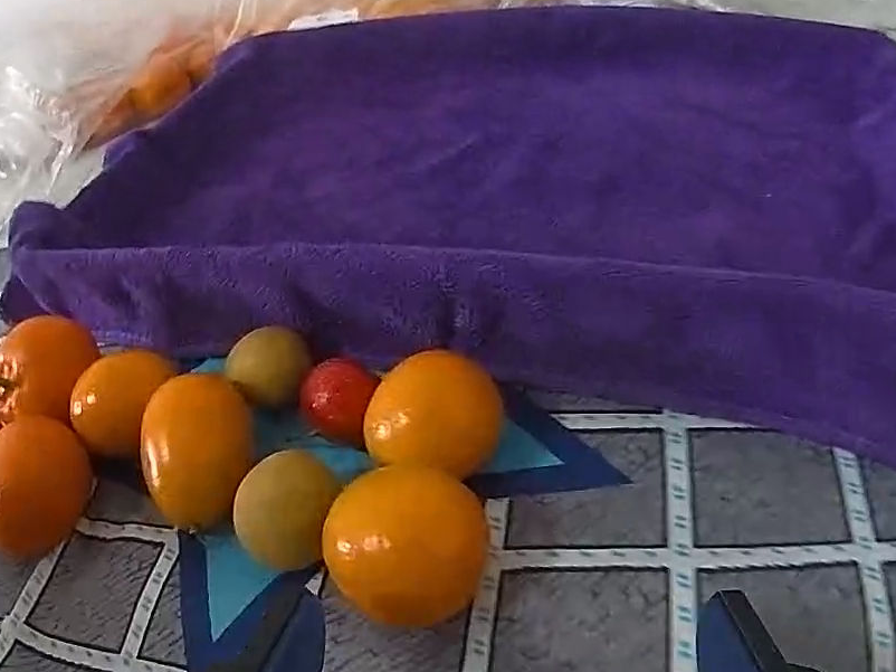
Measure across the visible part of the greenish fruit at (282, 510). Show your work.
True span ~ 2.8 cm
Opposite edges: (267, 567), (300, 450)
Span in the image = sqrt((300 - 267)**2 + (567 - 450)**2) = 122 px
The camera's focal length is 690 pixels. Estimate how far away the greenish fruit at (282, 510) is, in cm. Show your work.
Distance = focal length * true span / span in the image = 690 * 2.8 / 122 = 15.8 cm
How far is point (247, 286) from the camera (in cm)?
18.3
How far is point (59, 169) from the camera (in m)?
0.28
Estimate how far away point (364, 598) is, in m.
0.13
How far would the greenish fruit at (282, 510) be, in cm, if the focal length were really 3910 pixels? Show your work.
Distance = focal length * true span / span in the image = 3910 * 2.8 / 122 = 89.7 cm
